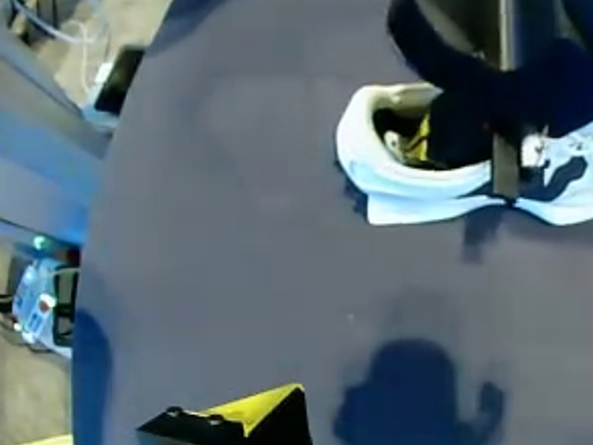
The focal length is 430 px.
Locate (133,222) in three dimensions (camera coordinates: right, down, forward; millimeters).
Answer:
(-174, -1, 426)

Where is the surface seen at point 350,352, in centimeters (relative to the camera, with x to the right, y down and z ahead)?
(4.0, 10.4, 33.3)

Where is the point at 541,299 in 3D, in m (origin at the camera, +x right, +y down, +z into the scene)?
(0.191, 0.063, 0.295)

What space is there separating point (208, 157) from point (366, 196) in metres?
0.164

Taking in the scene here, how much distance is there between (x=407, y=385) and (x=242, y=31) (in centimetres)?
39.2

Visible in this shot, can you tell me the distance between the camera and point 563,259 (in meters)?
0.296

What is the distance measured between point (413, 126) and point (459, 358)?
183 millimetres

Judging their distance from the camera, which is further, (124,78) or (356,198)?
(124,78)

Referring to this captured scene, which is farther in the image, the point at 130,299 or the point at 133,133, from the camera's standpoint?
the point at 133,133

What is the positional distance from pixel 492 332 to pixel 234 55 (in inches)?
14.69

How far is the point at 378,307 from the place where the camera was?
334 mm

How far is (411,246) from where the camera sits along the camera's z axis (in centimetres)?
33.7

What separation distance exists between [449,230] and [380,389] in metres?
0.141

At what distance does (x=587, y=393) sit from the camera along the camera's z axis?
0.869ft

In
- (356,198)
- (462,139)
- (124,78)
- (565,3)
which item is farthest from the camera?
(124,78)

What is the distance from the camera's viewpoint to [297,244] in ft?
1.201

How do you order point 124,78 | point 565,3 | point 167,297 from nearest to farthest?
point 565,3 → point 167,297 → point 124,78

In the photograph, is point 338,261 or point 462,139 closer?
point 462,139

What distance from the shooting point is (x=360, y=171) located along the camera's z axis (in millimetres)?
283

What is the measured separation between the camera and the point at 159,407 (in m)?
0.375

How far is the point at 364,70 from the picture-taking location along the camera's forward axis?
0.389m

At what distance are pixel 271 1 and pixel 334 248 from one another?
0.294 metres

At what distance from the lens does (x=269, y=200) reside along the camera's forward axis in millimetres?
384
